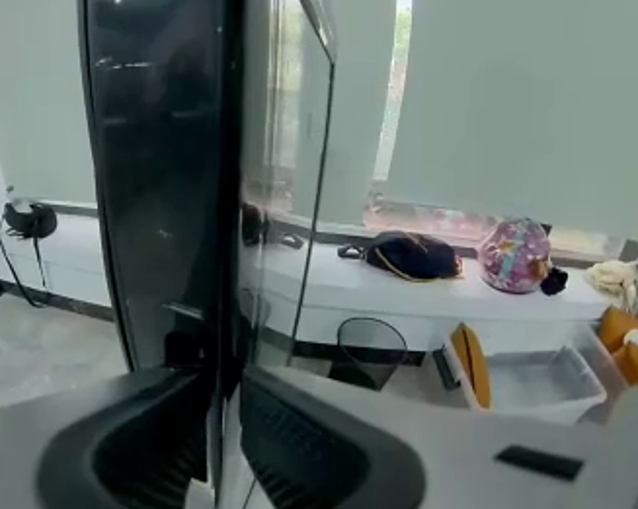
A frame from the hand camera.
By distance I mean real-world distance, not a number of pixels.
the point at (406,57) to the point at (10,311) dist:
196.9 cm
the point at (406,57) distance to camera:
85.6 cm
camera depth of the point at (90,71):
6.6 cm
